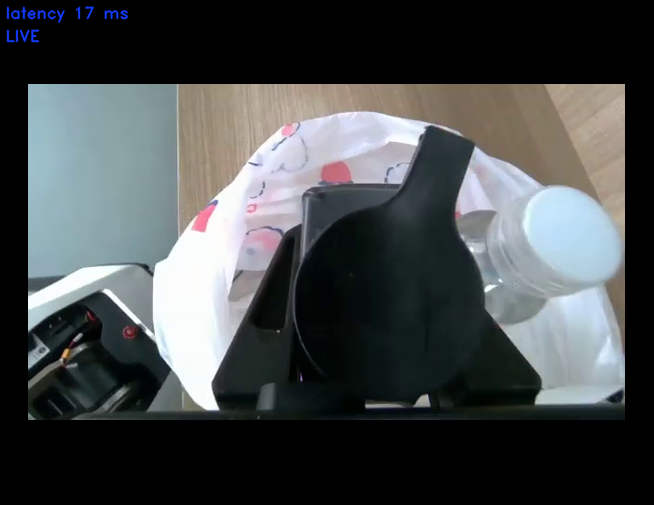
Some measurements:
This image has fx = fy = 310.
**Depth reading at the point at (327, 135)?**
24 cm.

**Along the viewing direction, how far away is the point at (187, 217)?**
31 cm.

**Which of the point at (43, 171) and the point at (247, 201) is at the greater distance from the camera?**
The point at (43, 171).

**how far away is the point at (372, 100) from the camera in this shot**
33 cm.

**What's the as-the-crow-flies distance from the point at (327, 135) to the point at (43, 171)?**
126 cm.

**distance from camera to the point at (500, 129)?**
34 cm.

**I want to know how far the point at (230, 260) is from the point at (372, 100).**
24 cm.

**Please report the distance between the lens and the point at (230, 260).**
21 cm.

